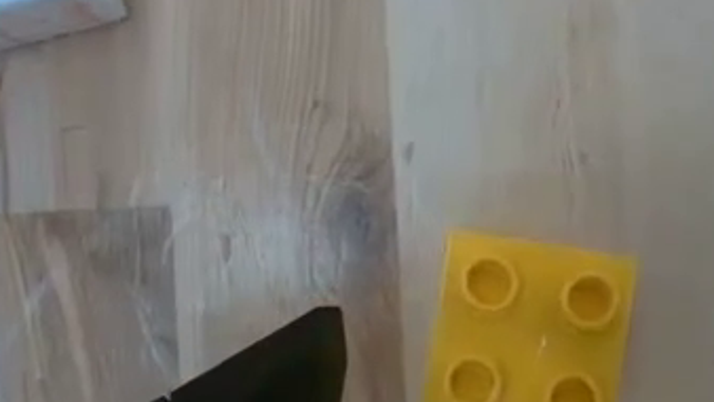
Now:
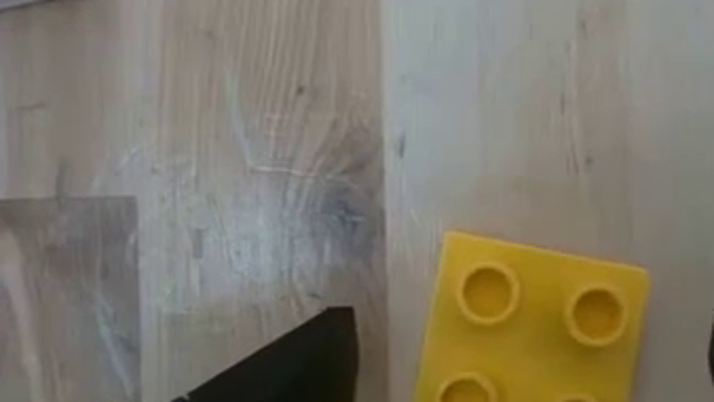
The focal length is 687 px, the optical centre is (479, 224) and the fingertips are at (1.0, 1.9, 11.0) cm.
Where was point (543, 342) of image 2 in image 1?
[541, 327]
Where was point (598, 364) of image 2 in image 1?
[592, 345]
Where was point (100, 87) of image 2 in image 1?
[134, 107]
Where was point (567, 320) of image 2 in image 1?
[562, 306]
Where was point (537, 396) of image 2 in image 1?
[537, 375]
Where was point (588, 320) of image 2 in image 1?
[581, 305]
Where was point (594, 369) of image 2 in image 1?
[588, 349]
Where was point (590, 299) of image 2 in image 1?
[583, 286]
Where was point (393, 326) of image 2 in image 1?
[406, 315]
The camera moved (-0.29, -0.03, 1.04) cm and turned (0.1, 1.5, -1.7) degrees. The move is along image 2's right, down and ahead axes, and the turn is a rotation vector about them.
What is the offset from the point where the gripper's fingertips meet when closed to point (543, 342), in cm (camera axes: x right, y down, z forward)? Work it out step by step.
Match in image 1: (541, 327)
Lens distortion: small
Corrected for the turn = (541, 327) rotated by (-0.1, -1.5, 1.7) degrees = (520, 330)
Shift in x = 520 - 543 = -23 px
Pixels from centre = 520 - 479 = 41 px
Depth = (focal length · move right - pixels from centre · move ahead) / shift = (687 · (-0.29) - 41 · 1.04) / (-23) = (-199.23 - 42.64) / (-23) = -241.87 / (-23) = 10.5 cm
Right of the camera = (x - centre x) · depth / focal length = (543 - 479) · 10.5 / 687 = 1.0 cm
Down from the camera = (y - centre y) · depth / focal length = (342 - 224) · 10.5 / 687 = 1.8 cm
Offset = (right, down, depth) - fingertips = (1.0, 1.8, 10.5) - (1.0, 1.9, 11.0) = (0.0, -0.1, -0.5) cm
Would the fingertips close on that exact spot? yes
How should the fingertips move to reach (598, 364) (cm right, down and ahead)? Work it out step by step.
Match in image 1: (592, 345)
Lens distortion: small
Corrected for the turn = (592, 345) rotated by (-0.1, -1.5, 1.7) degrees = (570, 349)
Shift in x = 570 - 598 = -28 px
Pixels from centre = 570 - 479 = 91 px
Depth = (focal length · move right - pixels from centre · move ahead) / shift = (687 · (-0.29) - 91 · 1.04) / (-28) = (-199.23 - 94.64) / (-28) = -293.87 / (-28) = 10.5 cm
Right of the camera = (x - centre x) · depth / focal length = (598 - 479) · 10.5 / 687 = 1.8 cm
Down from the camera = (y - centre y) · depth / focal length = (364 - 224) · 10.5 / 687 = 2.1 cm
Offset = (right, down, depth) - fingertips = (1.8, 2.1, 10.5) - (1.0, 1.9, 11.0) = (0.8, 0.2, -0.5) cm
Would the fingertips close on that exact spot? yes
